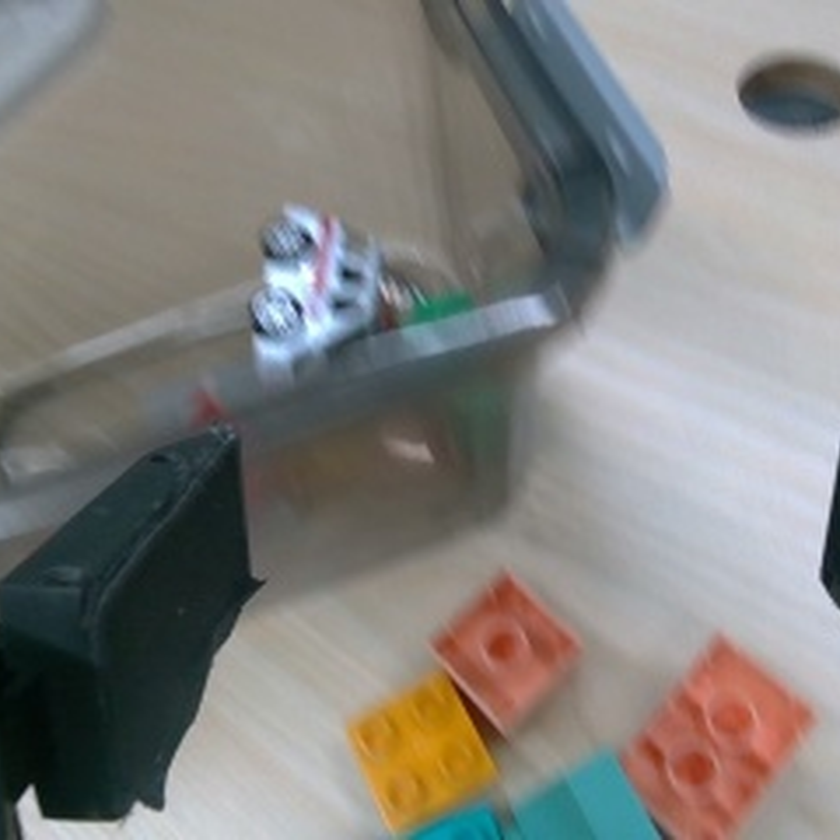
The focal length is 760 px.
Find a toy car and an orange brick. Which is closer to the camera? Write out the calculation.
Toy car: pixel (316, 306), depth ≈ 24.7 cm
Orange brick: pixel (705, 757), depth ≈ 19.3 cm
Depths: 19.3 < 24.7
Answer: orange brick
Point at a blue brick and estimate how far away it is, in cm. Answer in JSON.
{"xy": [589, 806], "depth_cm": 18.0}
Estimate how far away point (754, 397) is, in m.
0.26
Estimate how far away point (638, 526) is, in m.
0.24
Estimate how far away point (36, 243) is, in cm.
33.6
